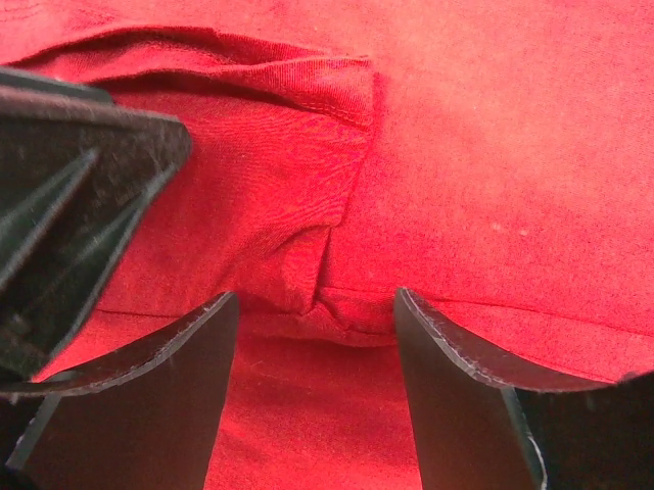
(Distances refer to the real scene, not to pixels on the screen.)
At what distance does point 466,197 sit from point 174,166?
0.10 metres

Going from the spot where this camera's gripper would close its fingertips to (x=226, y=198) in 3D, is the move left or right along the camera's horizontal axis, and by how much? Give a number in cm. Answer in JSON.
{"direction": "left", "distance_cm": 3.4}

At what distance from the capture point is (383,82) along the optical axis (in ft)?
0.49

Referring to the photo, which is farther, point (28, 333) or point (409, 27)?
point (409, 27)

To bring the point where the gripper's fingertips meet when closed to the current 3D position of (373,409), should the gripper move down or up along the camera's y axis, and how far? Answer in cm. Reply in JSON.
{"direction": "down", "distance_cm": 4.4}

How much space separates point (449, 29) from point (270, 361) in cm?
14.2

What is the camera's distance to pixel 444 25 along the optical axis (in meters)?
0.15

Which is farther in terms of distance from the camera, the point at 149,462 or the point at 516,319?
the point at 516,319

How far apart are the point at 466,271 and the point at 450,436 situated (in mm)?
77

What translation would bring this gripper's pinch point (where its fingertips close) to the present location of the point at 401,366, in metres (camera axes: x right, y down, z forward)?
(0.033, 0.026, 0.004)

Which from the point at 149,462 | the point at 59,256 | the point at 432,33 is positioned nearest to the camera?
the point at 149,462

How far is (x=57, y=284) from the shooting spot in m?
0.10

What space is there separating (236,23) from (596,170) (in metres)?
0.14

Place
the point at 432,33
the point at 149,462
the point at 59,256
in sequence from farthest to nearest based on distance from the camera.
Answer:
the point at 432,33 → the point at 59,256 → the point at 149,462

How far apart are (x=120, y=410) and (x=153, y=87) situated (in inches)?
4.92

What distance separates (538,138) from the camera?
0.15 metres

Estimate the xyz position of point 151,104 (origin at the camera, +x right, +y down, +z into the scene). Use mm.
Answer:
(-67, -54, 152)

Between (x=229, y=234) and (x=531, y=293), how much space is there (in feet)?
0.37

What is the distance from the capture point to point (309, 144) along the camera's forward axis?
0.15 m

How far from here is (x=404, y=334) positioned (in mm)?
132

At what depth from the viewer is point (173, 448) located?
0.290 feet

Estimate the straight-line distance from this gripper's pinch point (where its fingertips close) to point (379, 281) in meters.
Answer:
0.03

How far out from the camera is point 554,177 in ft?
0.48

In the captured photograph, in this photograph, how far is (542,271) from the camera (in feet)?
0.49

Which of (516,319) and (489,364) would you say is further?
(516,319)

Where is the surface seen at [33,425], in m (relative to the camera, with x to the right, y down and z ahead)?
(-0.036, 0.022, 0.049)

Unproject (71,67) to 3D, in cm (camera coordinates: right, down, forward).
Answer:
(-9.7, -6.8, 15.0)
